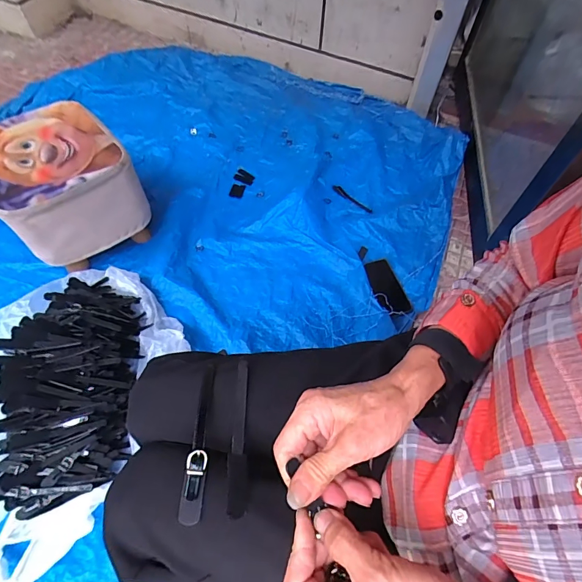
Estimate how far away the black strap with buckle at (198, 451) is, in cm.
36.6
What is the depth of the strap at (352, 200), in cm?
108.5
